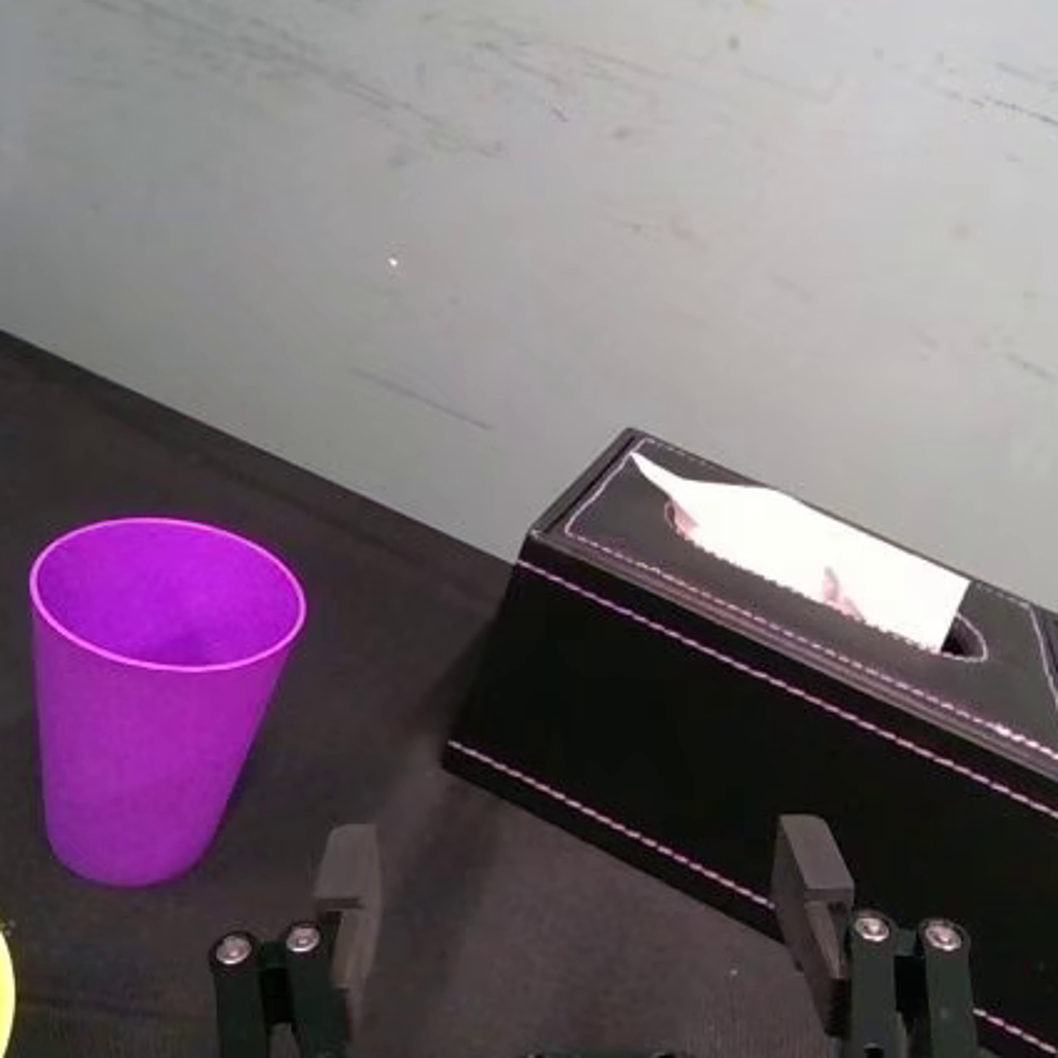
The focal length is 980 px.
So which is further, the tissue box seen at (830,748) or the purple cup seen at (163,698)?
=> The tissue box lies farther out.
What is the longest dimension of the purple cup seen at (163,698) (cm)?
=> Roughly 9.3cm.
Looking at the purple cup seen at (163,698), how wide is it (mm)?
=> About 55mm across.
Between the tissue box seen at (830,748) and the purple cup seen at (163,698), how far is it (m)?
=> Estimated: 0.181m.
